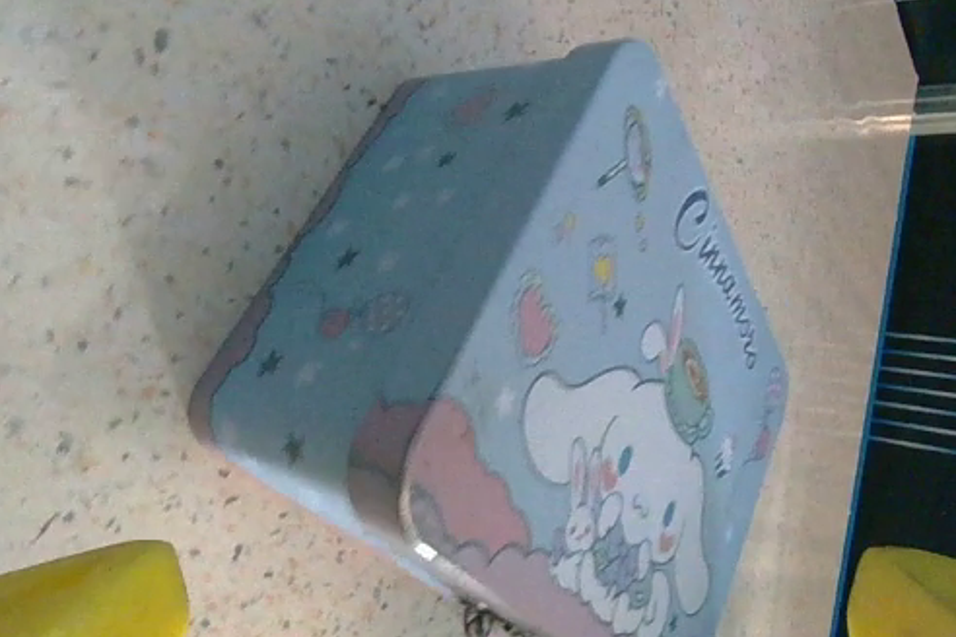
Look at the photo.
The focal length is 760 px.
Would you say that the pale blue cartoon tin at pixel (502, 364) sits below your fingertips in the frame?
No.
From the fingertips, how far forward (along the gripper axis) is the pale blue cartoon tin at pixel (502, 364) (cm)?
6.3 centimeters.
